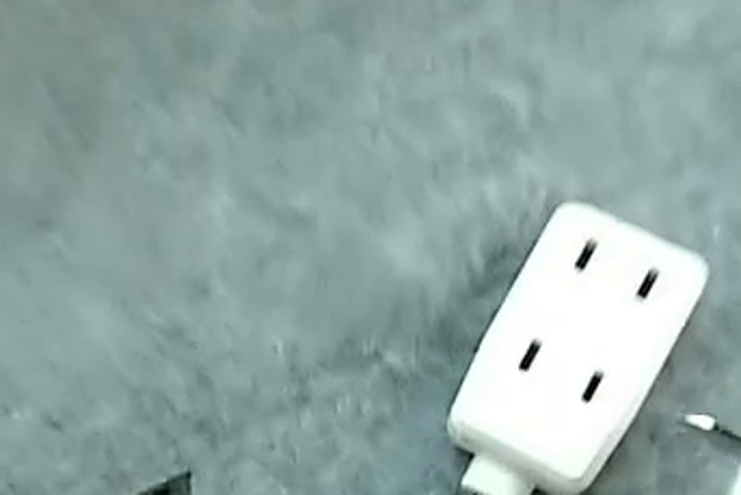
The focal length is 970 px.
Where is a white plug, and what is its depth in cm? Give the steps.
Location: (584, 333)
Opposite edges: (493, 323), (641, 405)
Size in pixels = √((641 - 493)² + (405 - 323)²) = 169 px
Actual size ≈ 2.9 cm
Distance = focal length · actual size / size in pixels = 970 · 2.9 / 169 = 16.6 cm
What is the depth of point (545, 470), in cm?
17.4
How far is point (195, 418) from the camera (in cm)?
20.4
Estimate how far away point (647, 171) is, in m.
0.201
